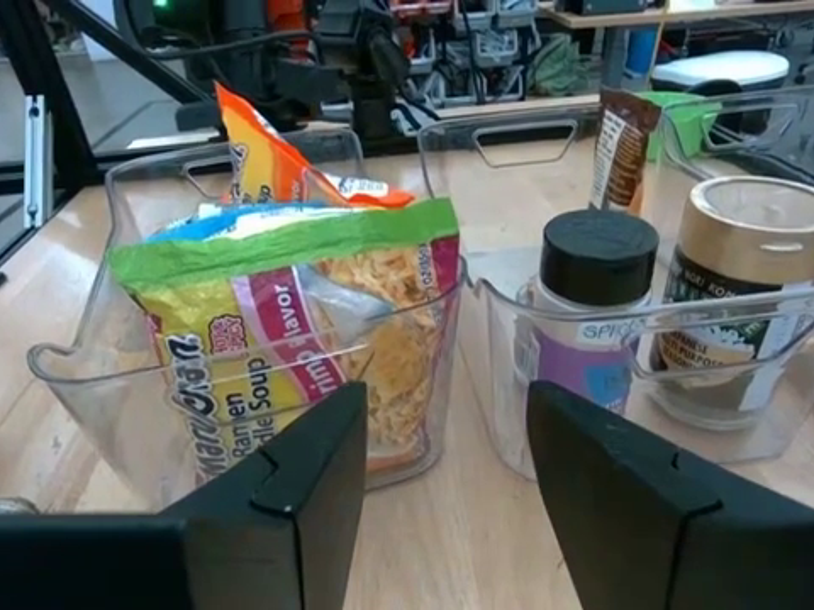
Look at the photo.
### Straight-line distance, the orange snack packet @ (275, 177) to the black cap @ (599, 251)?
about 0.177 metres

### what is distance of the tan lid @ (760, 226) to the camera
about 0.217 metres

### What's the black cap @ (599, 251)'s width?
about 0.041 metres

